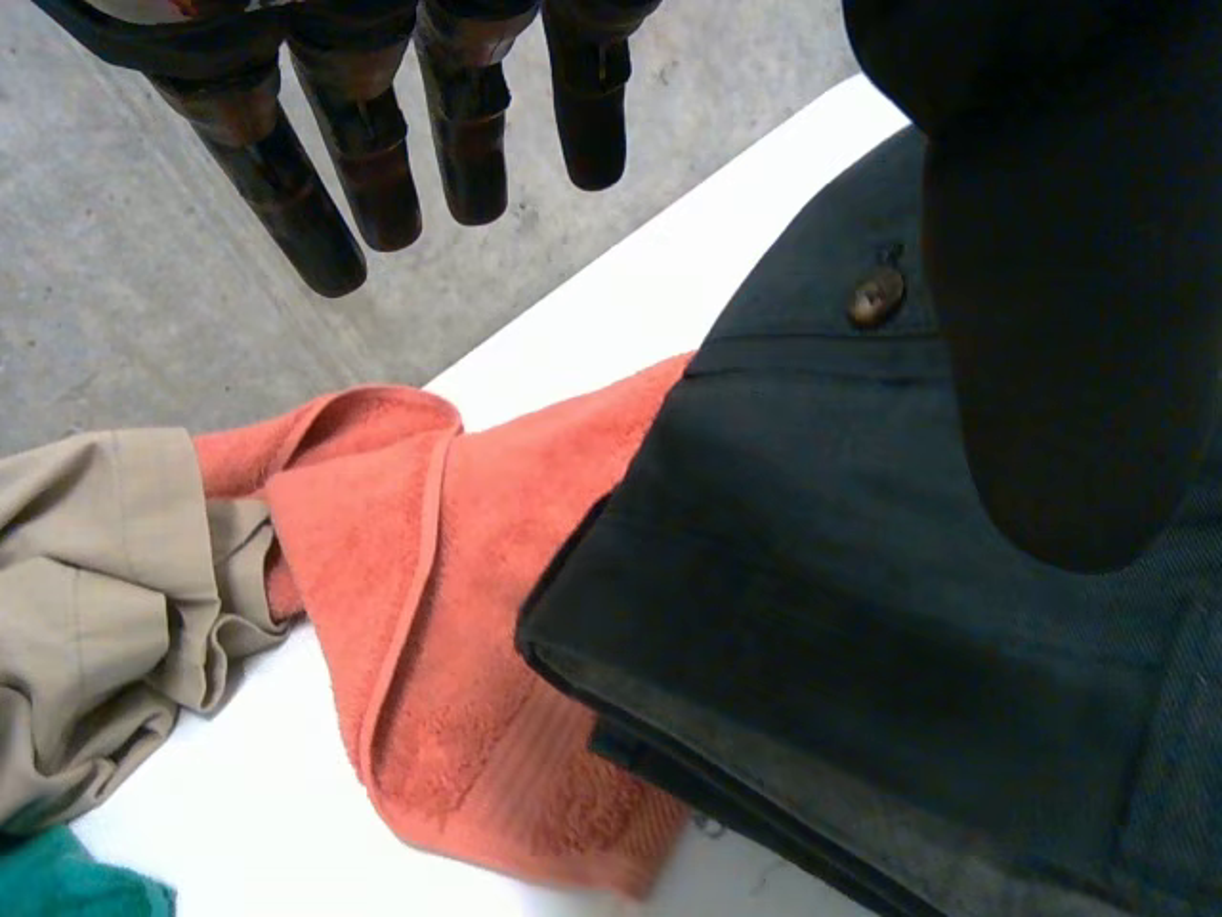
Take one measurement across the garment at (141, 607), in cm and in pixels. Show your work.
Physical span: about 14.7 cm
Endpoints: (141, 430), (141, 759)
Span in the image = 759 - 430 = 329 px
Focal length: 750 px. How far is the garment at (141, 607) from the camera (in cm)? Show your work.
Distance from the camera = focal length * physical span / span in the image = 750 * 14.7 / 329 = 33.5 cm
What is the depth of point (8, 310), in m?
0.49
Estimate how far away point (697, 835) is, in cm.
18.2
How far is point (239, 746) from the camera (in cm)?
31.0
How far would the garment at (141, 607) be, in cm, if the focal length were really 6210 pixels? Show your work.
Distance from the camera = focal length * physical span / span in the image = 6210 * 14.7 / 329 = 277.5 cm
